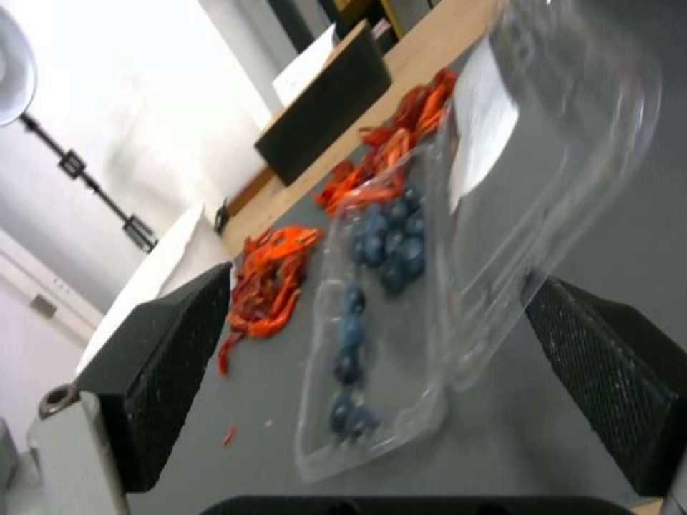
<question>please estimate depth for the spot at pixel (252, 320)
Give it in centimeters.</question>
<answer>37.5 centimeters</answer>
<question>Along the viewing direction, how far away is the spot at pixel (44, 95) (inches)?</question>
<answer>28.7 inches</answer>
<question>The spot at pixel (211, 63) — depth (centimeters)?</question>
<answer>67.8 centimeters</answer>
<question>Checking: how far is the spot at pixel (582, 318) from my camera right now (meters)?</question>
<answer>0.089 meters</answer>
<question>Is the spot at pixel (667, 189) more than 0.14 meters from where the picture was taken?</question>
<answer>yes</answer>
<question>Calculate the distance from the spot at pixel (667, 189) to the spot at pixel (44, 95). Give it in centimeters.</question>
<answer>99.8 centimeters</answer>
